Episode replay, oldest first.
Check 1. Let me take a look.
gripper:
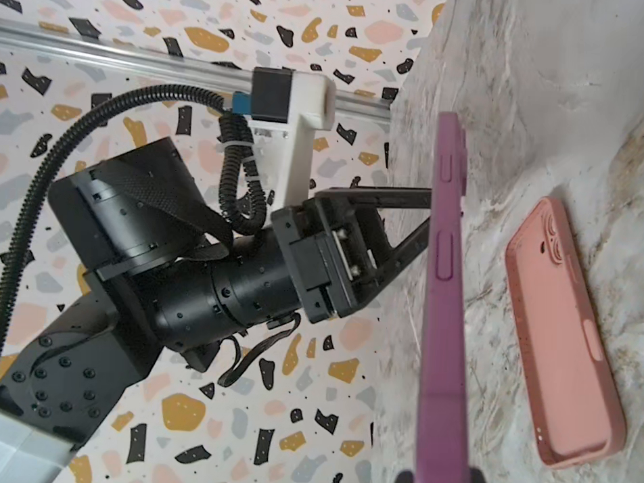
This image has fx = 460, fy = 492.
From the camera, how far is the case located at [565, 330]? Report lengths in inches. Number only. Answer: 10.0
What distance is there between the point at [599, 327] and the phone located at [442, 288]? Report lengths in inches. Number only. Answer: 7.6
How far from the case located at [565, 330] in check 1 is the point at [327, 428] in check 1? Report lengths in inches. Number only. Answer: 24.9
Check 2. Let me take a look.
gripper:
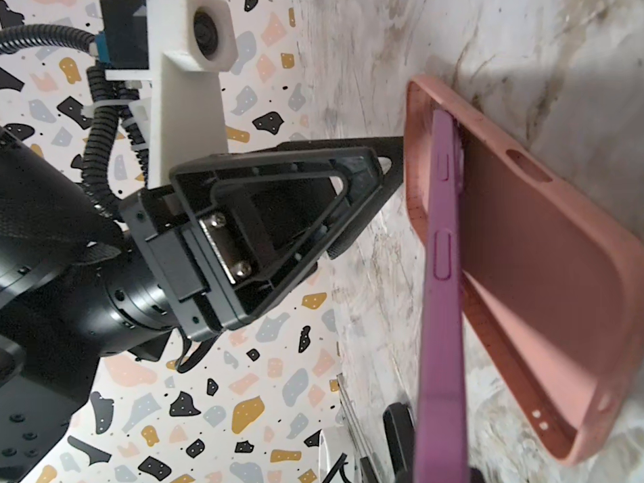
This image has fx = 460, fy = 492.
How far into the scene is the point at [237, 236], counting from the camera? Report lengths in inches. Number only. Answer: 8.1
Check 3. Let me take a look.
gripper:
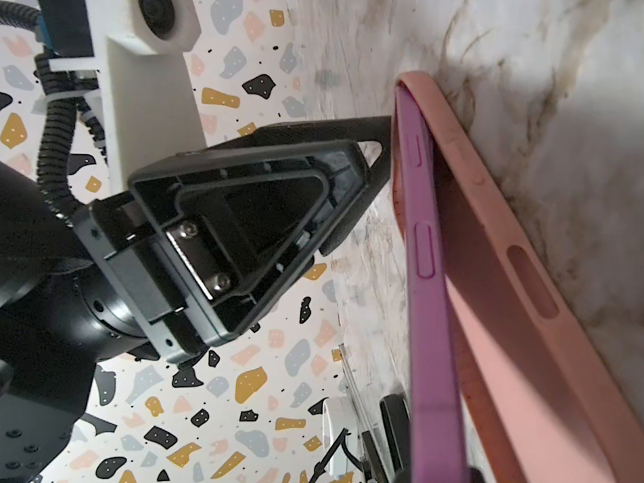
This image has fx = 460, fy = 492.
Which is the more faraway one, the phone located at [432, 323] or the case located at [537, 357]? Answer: case
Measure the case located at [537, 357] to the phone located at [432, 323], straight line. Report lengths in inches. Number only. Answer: 1.6
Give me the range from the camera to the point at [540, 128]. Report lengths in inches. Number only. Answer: 3.9
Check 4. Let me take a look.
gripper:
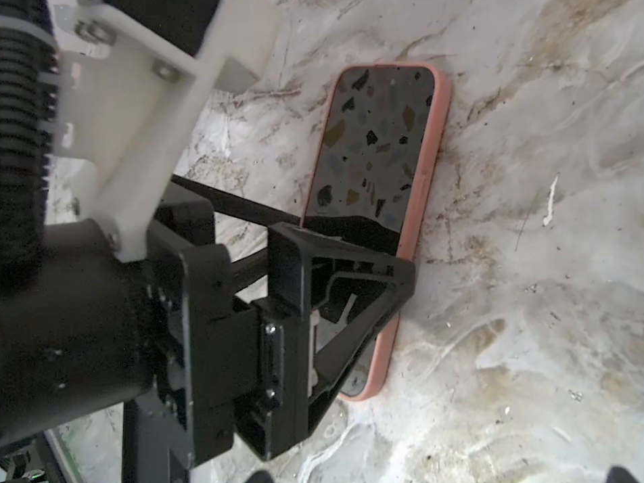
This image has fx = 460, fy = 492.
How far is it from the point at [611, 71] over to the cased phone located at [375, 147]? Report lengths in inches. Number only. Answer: 4.3
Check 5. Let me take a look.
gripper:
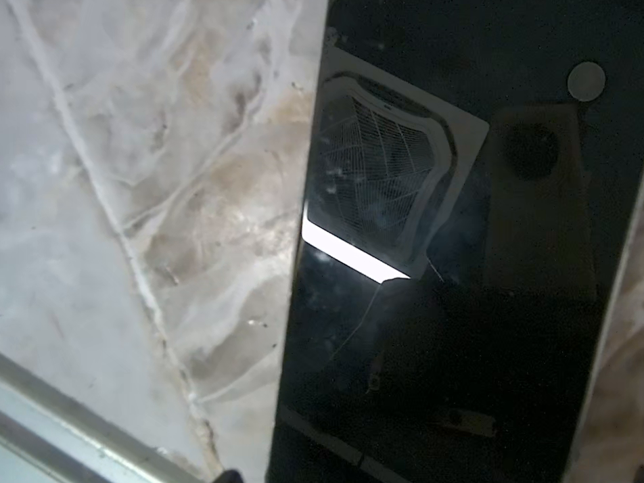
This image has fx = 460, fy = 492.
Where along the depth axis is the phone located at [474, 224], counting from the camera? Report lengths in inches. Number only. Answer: 3.7
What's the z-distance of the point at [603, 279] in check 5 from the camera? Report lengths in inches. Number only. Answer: 3.4
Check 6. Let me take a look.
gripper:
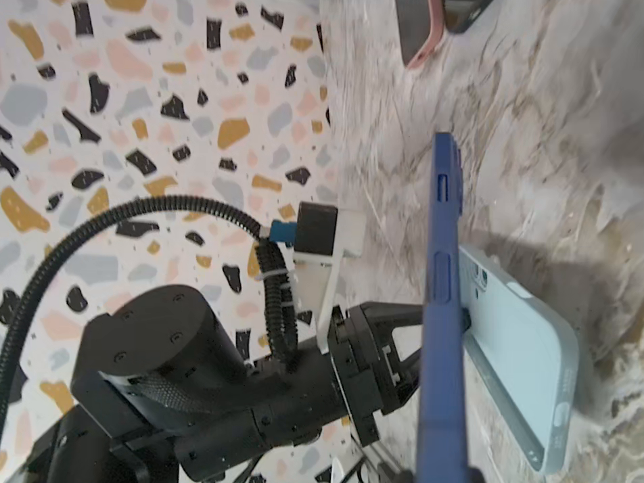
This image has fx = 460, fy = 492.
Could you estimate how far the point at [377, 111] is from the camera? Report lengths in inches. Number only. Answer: 20.9
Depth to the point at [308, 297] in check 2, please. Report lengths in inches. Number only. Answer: 30.9
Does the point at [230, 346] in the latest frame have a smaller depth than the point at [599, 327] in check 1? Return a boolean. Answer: False
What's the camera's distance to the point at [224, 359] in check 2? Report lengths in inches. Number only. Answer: 30.9
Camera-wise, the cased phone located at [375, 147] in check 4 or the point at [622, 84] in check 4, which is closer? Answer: point at [622, 84] in check 4
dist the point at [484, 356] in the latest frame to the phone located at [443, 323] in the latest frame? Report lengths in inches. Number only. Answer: 10.0
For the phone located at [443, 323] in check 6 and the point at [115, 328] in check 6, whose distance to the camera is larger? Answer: point at [115, 328] in check 6
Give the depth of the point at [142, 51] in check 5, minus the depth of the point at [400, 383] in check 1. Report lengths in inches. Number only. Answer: -19.3
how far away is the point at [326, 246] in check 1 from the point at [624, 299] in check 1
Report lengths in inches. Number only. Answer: 6.4
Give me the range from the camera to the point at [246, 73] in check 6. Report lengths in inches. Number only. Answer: 33.9
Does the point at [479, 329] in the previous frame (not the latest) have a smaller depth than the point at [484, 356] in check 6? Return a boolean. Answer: True
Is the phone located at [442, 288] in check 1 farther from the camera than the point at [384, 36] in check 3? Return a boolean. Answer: False
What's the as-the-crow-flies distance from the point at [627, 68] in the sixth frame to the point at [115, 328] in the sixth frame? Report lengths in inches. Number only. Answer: 11.1
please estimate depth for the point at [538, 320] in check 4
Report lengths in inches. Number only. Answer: 6.2
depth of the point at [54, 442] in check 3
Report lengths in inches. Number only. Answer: 11.0
